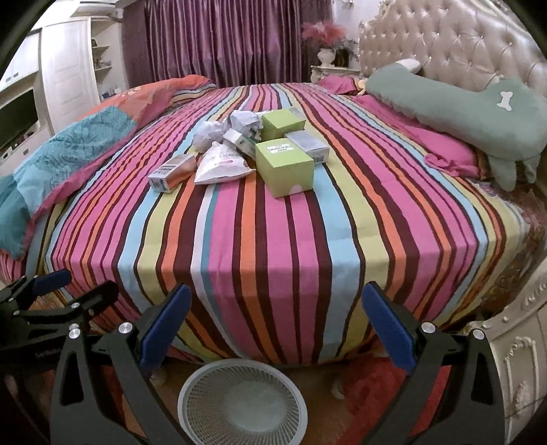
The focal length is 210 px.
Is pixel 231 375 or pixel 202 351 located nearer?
pixel 202 351

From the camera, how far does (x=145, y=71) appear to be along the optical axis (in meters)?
1.878

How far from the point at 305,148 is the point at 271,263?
198mm

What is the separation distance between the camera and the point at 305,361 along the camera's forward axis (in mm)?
363

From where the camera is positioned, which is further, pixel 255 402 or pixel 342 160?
pixel 255 402

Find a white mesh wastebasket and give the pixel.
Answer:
(242, 402)

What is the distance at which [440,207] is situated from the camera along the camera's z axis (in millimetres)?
247

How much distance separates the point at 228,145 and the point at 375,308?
307 mm

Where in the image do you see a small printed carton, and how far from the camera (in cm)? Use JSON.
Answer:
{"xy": [172, 172], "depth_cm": 28.7}

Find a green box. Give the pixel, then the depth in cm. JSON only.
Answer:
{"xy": [284, 168], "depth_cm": 24.7}

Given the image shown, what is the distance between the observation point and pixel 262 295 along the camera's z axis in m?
0.213

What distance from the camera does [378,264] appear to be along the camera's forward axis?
8.15 inches

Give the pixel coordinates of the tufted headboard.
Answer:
(444,38)

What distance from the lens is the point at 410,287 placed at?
0.217 m

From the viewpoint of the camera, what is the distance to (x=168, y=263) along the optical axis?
0.215 metres

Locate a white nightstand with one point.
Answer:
(516, 342)

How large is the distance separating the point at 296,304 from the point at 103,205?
37.6cm

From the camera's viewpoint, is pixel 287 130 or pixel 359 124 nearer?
pixel 287 130

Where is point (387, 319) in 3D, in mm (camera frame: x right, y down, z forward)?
(50, 43, 78)

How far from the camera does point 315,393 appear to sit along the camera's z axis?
0.447 metres

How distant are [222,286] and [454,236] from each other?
1.003 feet

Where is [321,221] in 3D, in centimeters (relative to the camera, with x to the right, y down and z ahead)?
(5.0, -0.2, 24.1)

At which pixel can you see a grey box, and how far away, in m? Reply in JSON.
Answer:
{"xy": [308, 145], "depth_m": 0.321}
